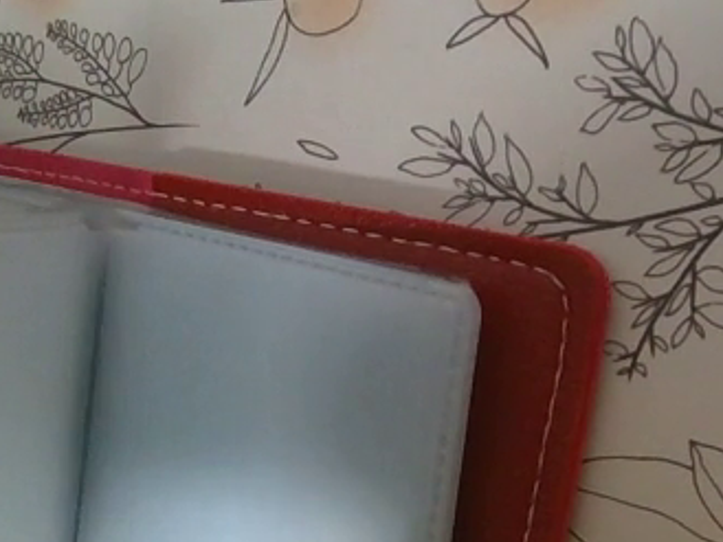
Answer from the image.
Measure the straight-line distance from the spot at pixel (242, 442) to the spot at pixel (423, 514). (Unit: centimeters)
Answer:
Just about 2.4 centimeters.
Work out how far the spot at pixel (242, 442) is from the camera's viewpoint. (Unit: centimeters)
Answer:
Looks like 10.2 centimeters.
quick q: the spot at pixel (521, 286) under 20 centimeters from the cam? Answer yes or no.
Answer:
Yes
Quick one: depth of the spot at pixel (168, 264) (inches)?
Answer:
Its depth is about 4.2 inches.
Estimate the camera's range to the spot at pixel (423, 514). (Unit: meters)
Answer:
About 0.091 meters from the camera.
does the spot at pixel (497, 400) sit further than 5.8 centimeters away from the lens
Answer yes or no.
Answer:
Yes
